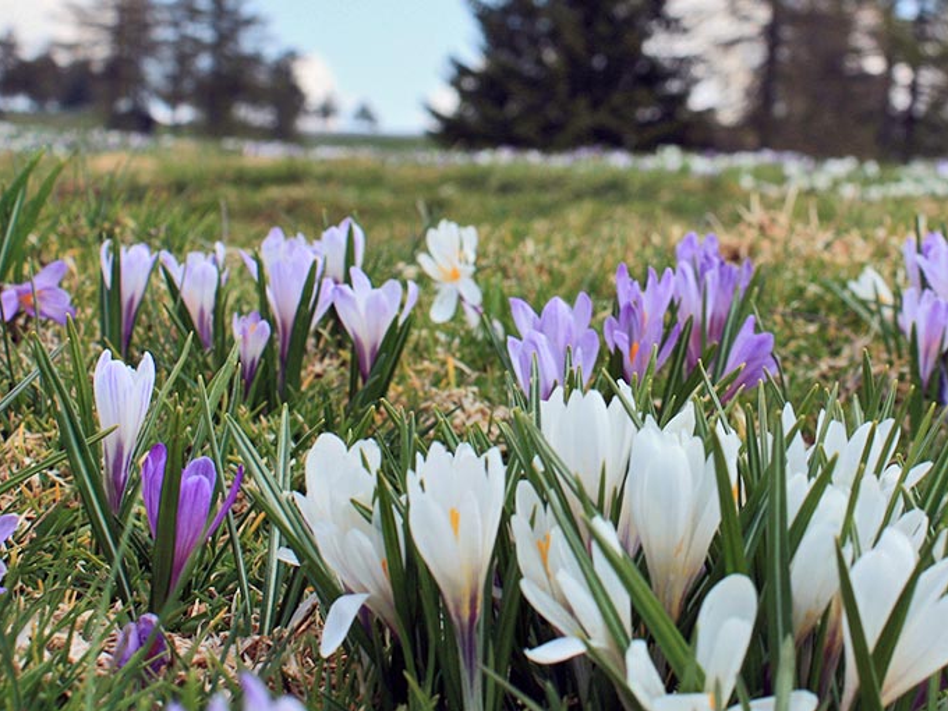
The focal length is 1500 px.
Camera distance of the white crocus at <346, 529>?
A: 0.245 m
B: 0.119 m
C: 0.170 m
D: 0.352 m
D
How far is the white crocus at <346, 529> away from the crocus flower at <717, 672>?
A: 0.043 m
B: 0.100 m
C: 0.153 m
D: 0.066 m
B
Find the distance between the crocus flower at <717, 672> and the camera.
A: 0.302 m
B: 0.171 m
C: 0.937 m
D: 0.532 m
A
Depth to the point at <452, 545>, please.
A: 0.470 m
B: 0.322 m
C: 0.221 m
B
Looking at this photo, what's the depth of the point at <115, 452>?
A: 0.592 m
B: 0.403 m
C: 0.274 m
D: 0.187 m
B
Tell me the distance from the camera to the point at <609, 623>.
A: 0.154 m
B: 0.315 m
B
